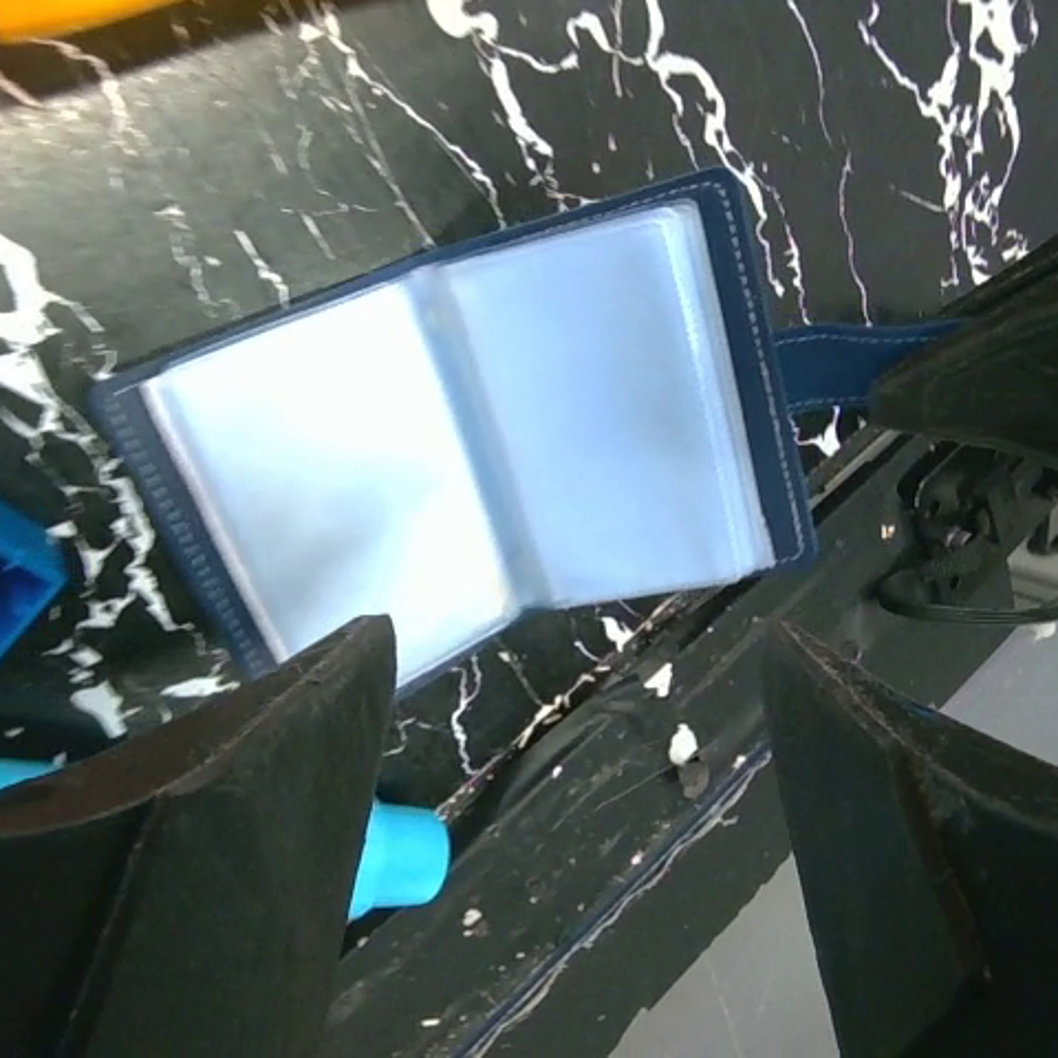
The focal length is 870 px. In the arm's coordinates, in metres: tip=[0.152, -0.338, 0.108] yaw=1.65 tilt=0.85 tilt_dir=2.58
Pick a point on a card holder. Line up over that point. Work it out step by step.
Card holder: at (530, 417)
Spot straight below the gripper: (390, 545)
Gap right in the image ≈ 0.031 m
Gap up in the image ≈ 0.032 m
Image right, in the arm's axes = (cos(yaw), sin(yaw)) = (cos(1.65), sin(1.65)) = (-0.079, 0.997)
Image up, in the arm's axes = (-sin(yaw), cos(yaw)) = (-0.997, -0.079)
Move = gap right * image right + gap up * image up = 0.031 * (-0.079, 0.997) + 0.032 * (-0.997, -0.079) = (-0.034, 0.028) m
Target = tip + move = (0.152, -0.338) + (-0.034, 0.028) = (0.118, -0.310) m
Distance to move = sqrt((-0.034)^2 + 0.028^2) = 0.044 m
Lined up before moving (within 0.02 m)? 0.044 >= 0.02, so no
